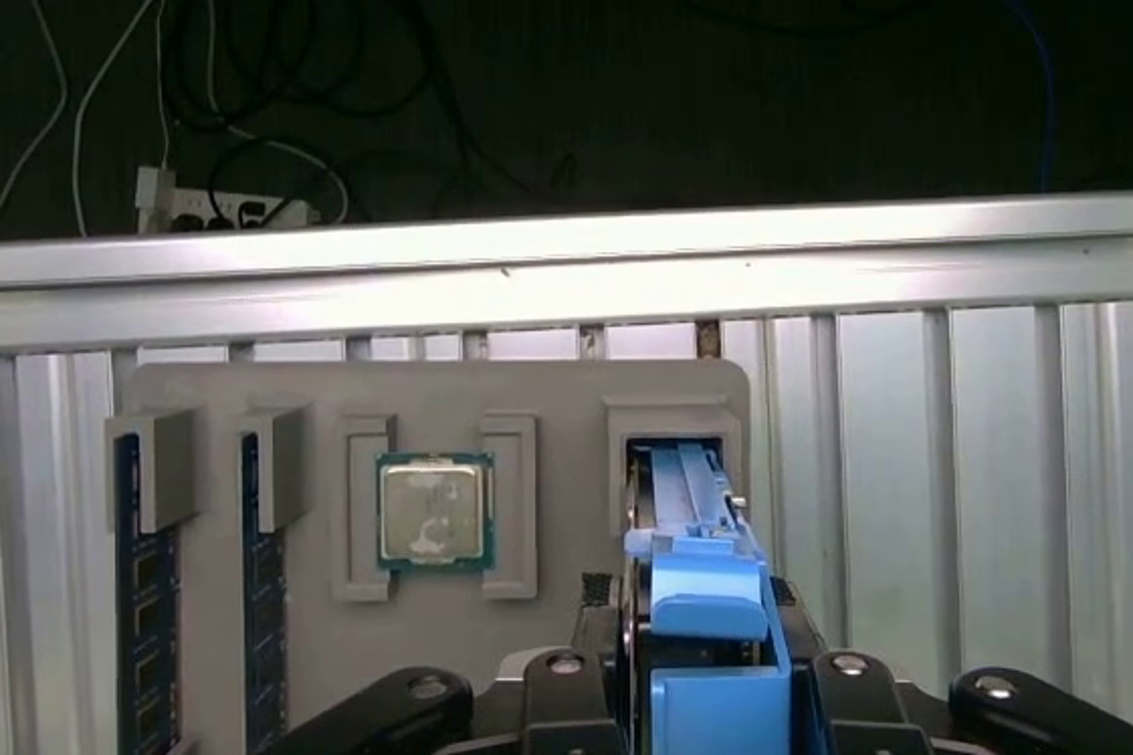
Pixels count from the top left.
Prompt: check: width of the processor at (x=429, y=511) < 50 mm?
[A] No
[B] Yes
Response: B

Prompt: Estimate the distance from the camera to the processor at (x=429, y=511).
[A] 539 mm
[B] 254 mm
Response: B

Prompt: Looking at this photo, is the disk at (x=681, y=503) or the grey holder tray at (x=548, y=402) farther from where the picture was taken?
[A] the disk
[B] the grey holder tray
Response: B

